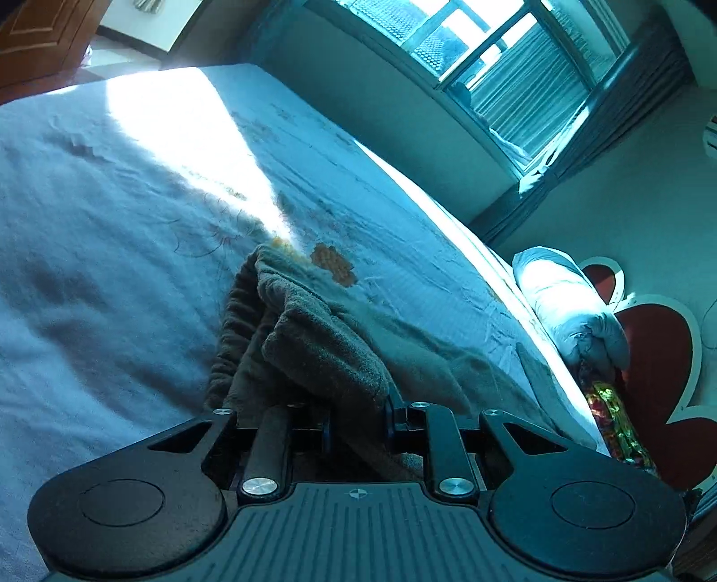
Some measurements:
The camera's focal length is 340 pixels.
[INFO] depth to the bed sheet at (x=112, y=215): 17.6 cm
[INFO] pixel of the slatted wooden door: can't see any slatted wooden door
